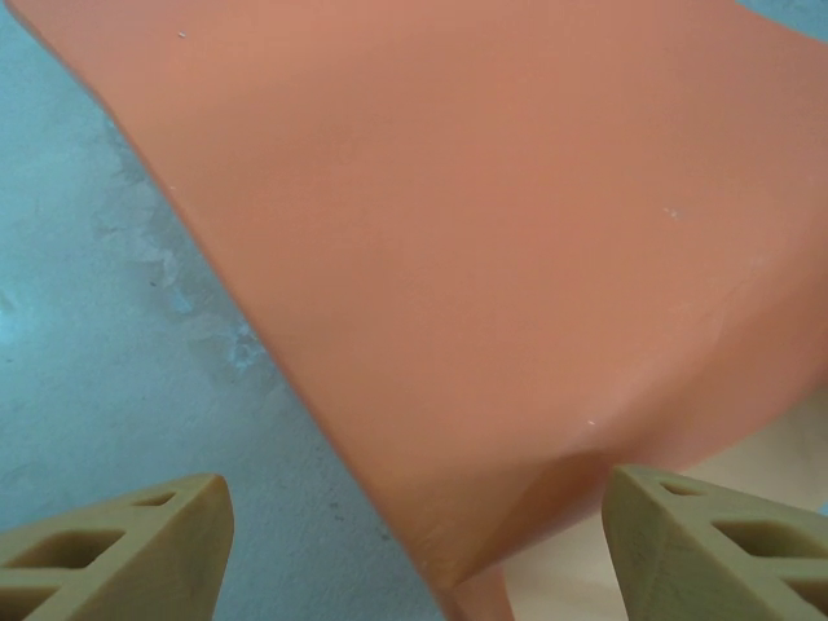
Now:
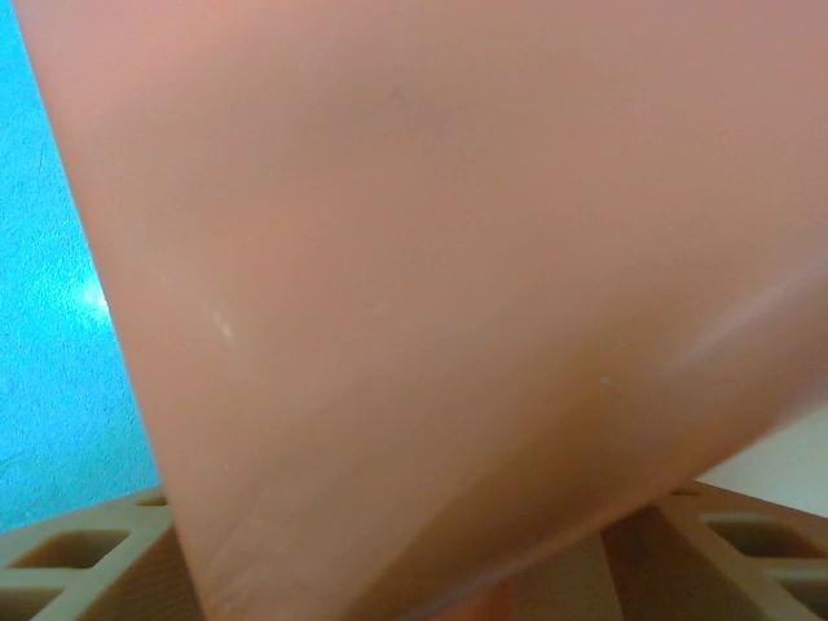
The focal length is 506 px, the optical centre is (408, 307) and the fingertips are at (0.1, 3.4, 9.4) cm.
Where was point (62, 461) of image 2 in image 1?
[72, 467]
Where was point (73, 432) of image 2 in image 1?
[79, 443]
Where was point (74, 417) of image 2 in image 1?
[79, 430]
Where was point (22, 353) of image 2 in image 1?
[27, 377]
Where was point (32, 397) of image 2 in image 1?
[40, 415]
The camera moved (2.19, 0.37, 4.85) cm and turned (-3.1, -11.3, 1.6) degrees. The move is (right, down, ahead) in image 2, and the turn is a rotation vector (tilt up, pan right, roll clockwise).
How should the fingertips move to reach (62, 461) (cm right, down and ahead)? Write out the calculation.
Match in image 1: (72, 467)
Lens distortion: small
Without the rotation = (72, 467) rotated by (3.1, 11.3, -1.6) degrees = (208, 430)
Disparity in x = 208 − 62 = 146 px
Pixels from centre = 208 − 408 = -200 px
Depth = (focal length × move right − pixels from centre × move ahead) ÷ disparity = (506 × 2.19 − (-200) × 4.85) ÷ 146 = (1108.14 − (-970)) ÷ 146 = 2078.14 ÷ 146 = 14.2 cm
Right of the camera ≈ -9.9 cm
Down from the camera ≈ 4.4 cm
From the fingertips = (right, down, depth) − fingertips = (-9.9, 4.4, 14.2) − (0.1, 3.4, 9.4) = (-10.0, 1.0, 4.8) cm
Would closing now pinch that exact spot? no
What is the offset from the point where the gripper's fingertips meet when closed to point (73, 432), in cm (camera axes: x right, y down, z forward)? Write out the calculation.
Match in image 1: (79, 443)
Lens distortion: small
Without the rotation = (79, 443) rotated by (3.1, 11.3, -1.6) degrees = (212, 409)
Disparity in x = 212 − 73 = 139 px
Pixels from centre = 212 − 408 = -196 px
Depth = (focal length × move right − pixels from centre × move ahead) ÷ disparity = (506 × 2.19 − (-196) × 4.85) ÷ 139 = (1108.14 − (-950.6)) ÷ 139 = 2058.74 ÷ 139 = 14.8 cm
Right of the camera ≈ -10.0 cm
Down from the camera ≈ 3.7 cm
From the fingertips = (right, down, depth) − fingertips = (-10.0, 3.7, 14.8) − (0.1, 3.4, 9.4) = (-10.1, 0.3, 5.4) cm
Would closing now pinch that exact spot? no
